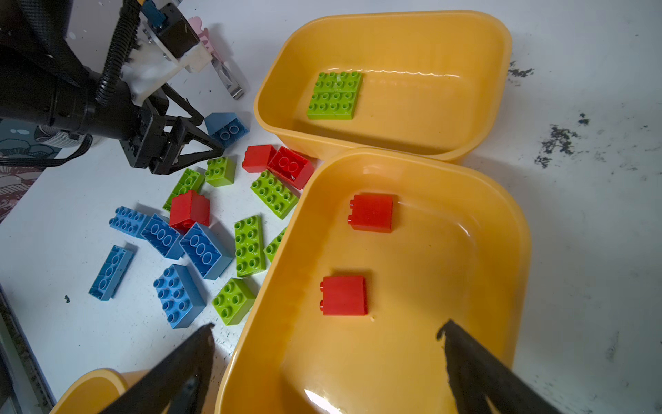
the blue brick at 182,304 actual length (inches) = 3
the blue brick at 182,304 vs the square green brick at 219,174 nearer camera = blue brick
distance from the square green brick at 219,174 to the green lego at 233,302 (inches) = 6
